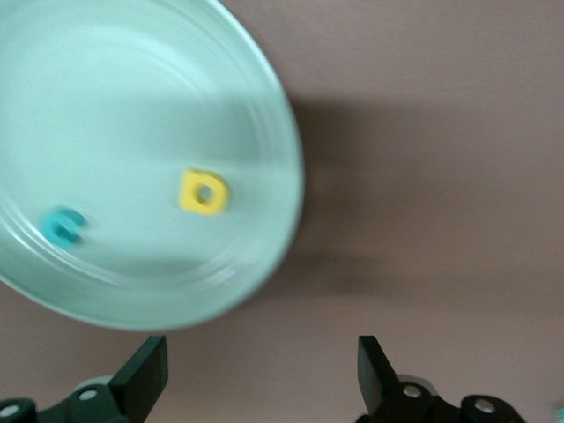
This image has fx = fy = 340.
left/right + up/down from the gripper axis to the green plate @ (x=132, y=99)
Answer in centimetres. You'd move 6.8 centimetres to the left and 12.1 centimetres up.
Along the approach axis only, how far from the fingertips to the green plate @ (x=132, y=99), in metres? Looks like 0.022 metres.
